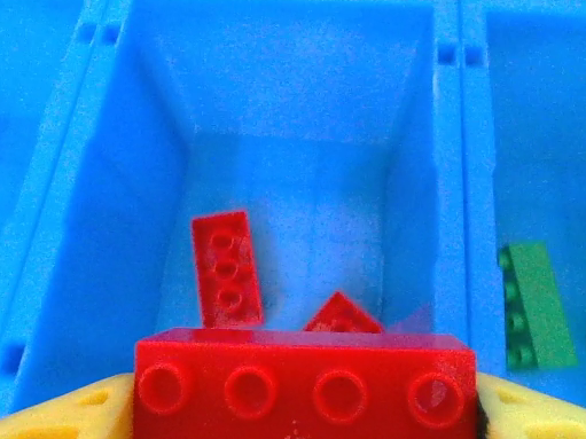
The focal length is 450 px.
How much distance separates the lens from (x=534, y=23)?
19.1cm

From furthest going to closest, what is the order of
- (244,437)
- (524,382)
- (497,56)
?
1. (524,382)
2. (497,56)
3. (244,437)

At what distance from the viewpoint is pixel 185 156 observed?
280mm

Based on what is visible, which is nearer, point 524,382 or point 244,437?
point 244,437

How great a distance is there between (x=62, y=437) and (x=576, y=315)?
26.8cm

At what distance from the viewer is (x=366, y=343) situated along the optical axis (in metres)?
0.081

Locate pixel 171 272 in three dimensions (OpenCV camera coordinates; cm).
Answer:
(-7.1, 3.1, 26.1)

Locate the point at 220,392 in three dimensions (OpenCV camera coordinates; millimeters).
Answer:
(-13, 30, 77)

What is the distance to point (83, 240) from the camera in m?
0.173

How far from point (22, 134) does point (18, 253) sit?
0.181 metres

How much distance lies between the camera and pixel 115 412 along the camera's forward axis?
0.247ft

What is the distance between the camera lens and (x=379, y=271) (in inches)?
10.28

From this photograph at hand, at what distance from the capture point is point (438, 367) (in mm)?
76

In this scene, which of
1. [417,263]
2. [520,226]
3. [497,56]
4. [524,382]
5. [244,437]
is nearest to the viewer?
[244,437]

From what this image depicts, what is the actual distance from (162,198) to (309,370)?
191mm

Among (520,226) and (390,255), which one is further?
(520,226)

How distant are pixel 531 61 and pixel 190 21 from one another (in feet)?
0.521

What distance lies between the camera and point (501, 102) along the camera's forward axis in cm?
23.6

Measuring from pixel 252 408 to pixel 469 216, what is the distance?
0.111m

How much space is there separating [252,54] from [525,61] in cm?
13.0

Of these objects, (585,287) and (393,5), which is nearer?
(393,5)

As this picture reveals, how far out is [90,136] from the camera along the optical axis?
0.571 feet

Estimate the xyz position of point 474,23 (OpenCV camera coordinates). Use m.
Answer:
(0.075, -0.081, 0.188)
